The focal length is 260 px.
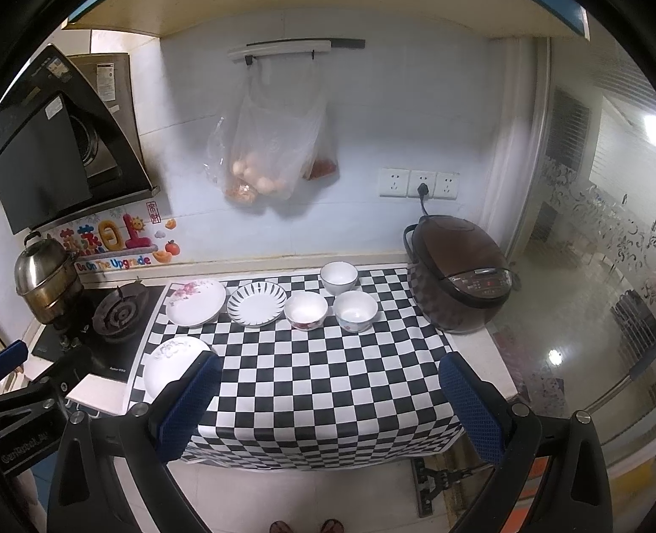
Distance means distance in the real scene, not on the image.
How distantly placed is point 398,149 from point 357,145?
0.117m

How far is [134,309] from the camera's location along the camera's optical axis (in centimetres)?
66.8

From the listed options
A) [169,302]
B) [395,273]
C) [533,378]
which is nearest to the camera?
[533,378]

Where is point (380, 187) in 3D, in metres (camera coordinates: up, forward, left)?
(0.228, 0.723, -0.150)

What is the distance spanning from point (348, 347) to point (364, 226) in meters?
0.378

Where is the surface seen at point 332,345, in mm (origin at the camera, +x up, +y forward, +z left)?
(-194, 623, -12)

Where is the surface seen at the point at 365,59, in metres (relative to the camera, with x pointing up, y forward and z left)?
(0.512, 0.488, -0.089)

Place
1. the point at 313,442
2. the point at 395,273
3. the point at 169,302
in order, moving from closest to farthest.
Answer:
the point at 313,442 < the point at 169,302 < the point at 395,273

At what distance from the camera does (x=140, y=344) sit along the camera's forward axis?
0.582m

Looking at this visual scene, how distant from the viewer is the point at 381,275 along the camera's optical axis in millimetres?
837

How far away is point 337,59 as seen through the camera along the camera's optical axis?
48.7cm

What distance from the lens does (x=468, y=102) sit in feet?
1.808

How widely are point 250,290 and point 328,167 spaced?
0.422 metres

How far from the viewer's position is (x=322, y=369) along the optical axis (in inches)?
22.33

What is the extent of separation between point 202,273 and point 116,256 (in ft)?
1.313

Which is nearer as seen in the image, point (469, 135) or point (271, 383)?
point (271, 383)

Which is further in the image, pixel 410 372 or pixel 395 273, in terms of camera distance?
pixel 395 273

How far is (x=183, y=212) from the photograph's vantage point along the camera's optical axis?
718 millimetres

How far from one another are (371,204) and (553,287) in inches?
28.88

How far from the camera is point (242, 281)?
816mm

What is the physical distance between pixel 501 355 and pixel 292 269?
713 millimetres

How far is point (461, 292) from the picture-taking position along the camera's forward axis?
1.635ft

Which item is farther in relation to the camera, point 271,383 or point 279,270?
point 279,270
